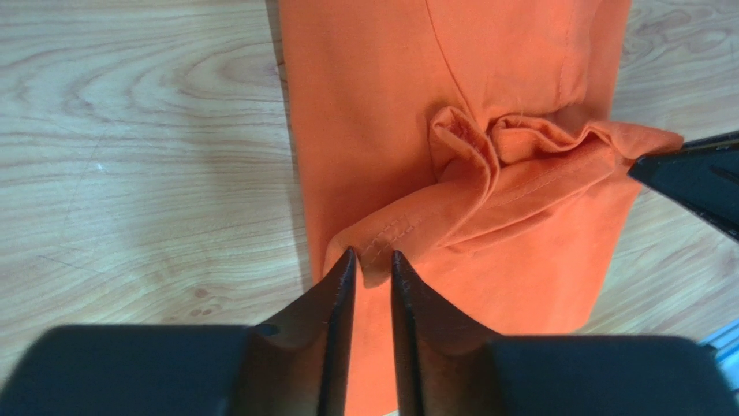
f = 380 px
how far do I still have to push forward to be even with the hem at <521, 165>
I need it in cm. Roughly is fine. 7
do i go right to grab the hem at <521, 165>? yes
